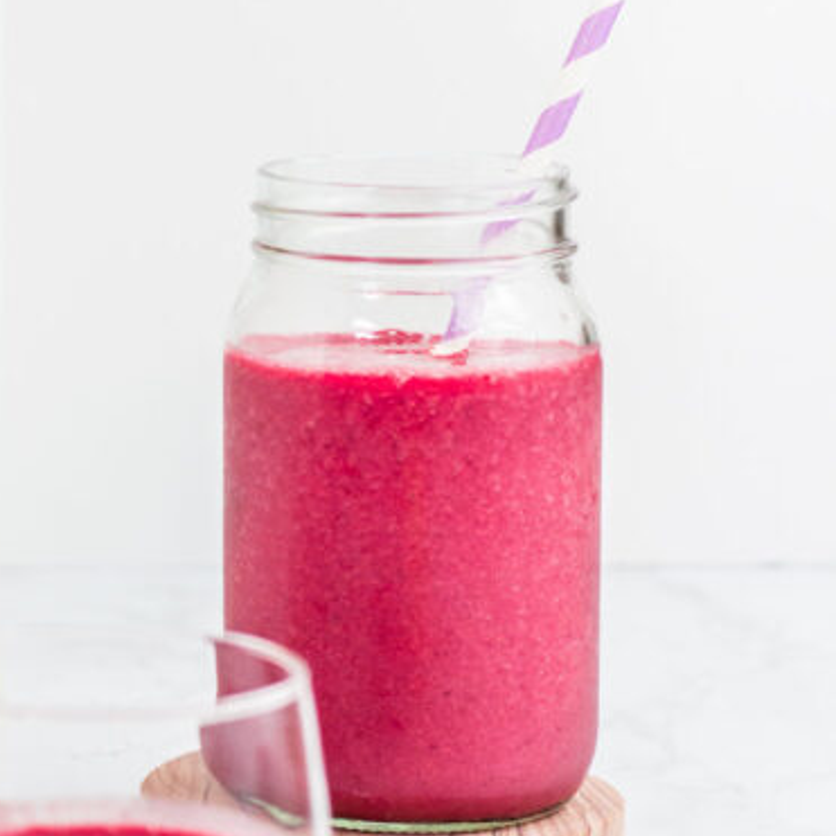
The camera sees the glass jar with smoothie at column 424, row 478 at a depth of 91.9 centimeters.
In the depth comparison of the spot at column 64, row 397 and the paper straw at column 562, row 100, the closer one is the paper straw at column 562, row 100.
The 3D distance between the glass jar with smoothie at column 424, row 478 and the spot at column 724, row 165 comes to 33.7 centimeters.
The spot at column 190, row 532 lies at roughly 123.8 centimeters from the camera.
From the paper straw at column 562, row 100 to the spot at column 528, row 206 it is 2.8 centimeters.
